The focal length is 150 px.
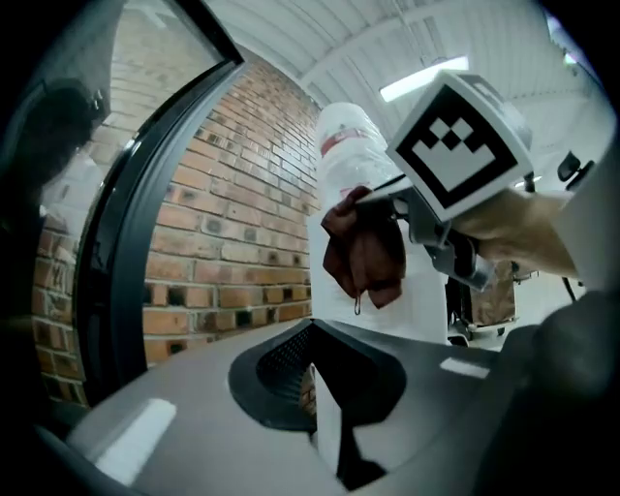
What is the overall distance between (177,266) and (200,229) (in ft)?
0.353

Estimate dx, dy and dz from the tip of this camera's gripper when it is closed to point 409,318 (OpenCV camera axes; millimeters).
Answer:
(158, 64, 91)

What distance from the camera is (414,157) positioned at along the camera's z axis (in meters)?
0.068

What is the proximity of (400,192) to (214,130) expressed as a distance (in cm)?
60.1

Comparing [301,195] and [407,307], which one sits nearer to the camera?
[407,307]

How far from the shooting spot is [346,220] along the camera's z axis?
196 millimetres

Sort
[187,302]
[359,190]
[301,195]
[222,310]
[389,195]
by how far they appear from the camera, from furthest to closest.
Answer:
[301,195], [222,310], [187,302], [359,190], [389,195]

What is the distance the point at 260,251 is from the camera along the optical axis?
43.7cm

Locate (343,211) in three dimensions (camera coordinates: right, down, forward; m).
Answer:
(0.049, -0.052, 0.204)

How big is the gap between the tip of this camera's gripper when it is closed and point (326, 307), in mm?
222

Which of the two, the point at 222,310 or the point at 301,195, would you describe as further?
the point at 301,195

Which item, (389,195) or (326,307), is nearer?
(389,195)

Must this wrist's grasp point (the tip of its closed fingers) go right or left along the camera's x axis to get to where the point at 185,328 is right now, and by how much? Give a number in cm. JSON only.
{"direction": "left", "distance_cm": 28.4}

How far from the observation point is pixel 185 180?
0.299m

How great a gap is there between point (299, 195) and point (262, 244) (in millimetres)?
315

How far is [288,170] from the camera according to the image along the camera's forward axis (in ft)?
2.013

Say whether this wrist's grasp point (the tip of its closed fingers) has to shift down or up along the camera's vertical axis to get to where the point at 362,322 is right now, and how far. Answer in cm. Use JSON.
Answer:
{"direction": "down", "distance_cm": 9.0}

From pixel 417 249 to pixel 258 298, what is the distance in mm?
404

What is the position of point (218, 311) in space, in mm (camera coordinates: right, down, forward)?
(-223, 158, 310)

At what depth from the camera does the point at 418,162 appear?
68 mm

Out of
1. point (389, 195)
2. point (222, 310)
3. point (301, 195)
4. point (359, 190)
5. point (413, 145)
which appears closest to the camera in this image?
point (413, 145)

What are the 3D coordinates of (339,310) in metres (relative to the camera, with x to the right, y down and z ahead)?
(0.064, 0.133, 0.293)

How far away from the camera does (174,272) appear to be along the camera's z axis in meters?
0.257

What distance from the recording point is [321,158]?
444 millimetres

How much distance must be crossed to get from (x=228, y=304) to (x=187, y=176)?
1.179 ft

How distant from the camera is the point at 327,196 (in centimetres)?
40.8

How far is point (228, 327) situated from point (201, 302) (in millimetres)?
92
